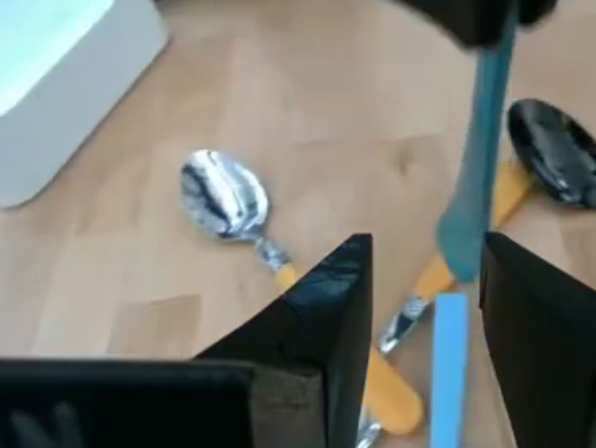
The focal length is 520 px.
If the arm slides the black-headed blue-handled spoon @ <564, 152> to the right in the image, does that move it toward or away from the silver spoon @ <220, 188>?
(A) away from (B) toward
(A)
Suppose someone exchanges the positions of the black-headed blue-handled spoon @ <564, 152> and the silver spoon @ <220, 188>; where would the black-headed blue-handled spoon @ <564, 152> sit relative to the silver spoon @ <220, 188> in the photo, right or left?
(A) left (B) right
(A)
